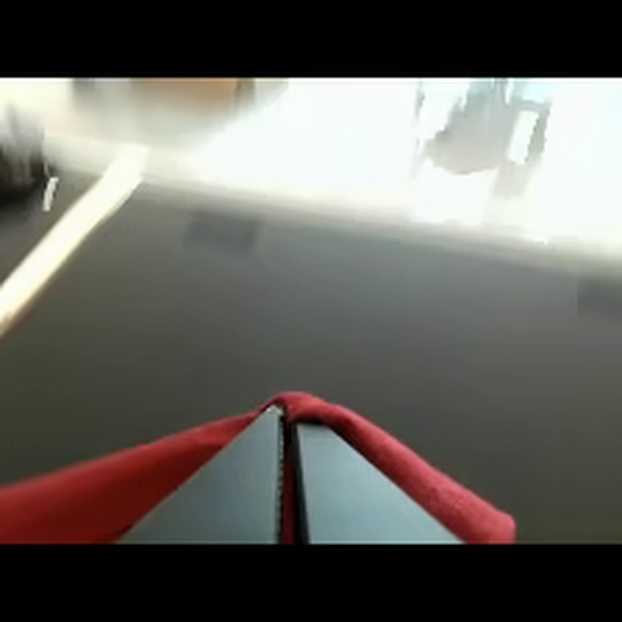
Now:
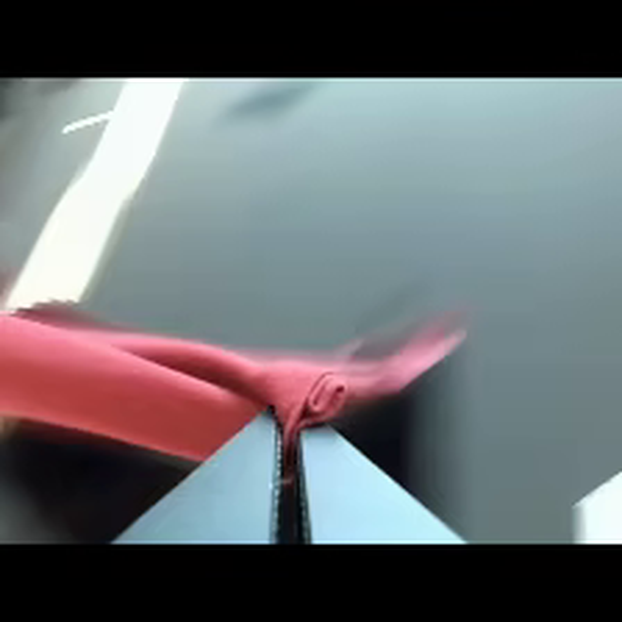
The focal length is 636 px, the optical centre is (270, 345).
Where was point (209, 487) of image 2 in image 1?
on the gripper
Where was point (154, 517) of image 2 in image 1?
on the gripper
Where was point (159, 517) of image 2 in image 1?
on the gripper
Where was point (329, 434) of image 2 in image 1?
on the gripper
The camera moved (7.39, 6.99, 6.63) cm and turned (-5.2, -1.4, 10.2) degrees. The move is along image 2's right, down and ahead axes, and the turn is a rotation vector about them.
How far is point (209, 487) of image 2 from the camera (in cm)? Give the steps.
Same point in image 1: it moves with the camera, so can't triangulate
Estimated depth ≈ 11.7 cm
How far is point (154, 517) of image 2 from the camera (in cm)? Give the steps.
Same point in image 1: it moves with the camera, so can't triangulate
Estimated depth ≈ 10.6 cm
